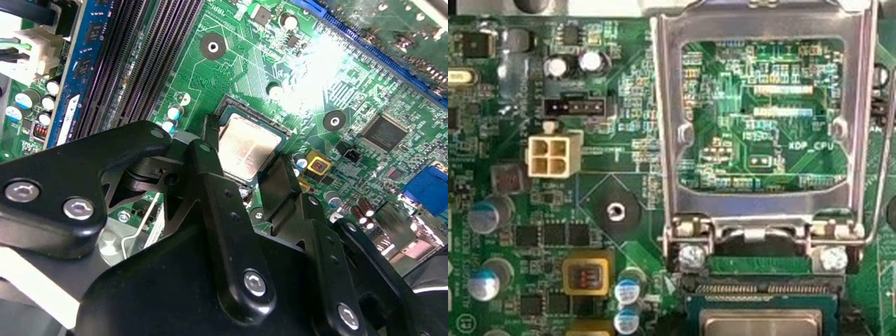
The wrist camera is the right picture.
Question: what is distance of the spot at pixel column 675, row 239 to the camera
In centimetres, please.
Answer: Approx. 16.0 cm

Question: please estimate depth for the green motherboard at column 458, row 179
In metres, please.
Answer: Approx. 0.167 m

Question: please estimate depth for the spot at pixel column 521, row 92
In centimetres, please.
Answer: Approx. 16.3 cm

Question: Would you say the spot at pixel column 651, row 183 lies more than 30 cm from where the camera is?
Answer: No

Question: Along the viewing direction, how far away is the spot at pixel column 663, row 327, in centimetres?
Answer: Approx. 15.6 cm

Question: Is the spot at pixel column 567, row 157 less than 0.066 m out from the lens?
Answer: No

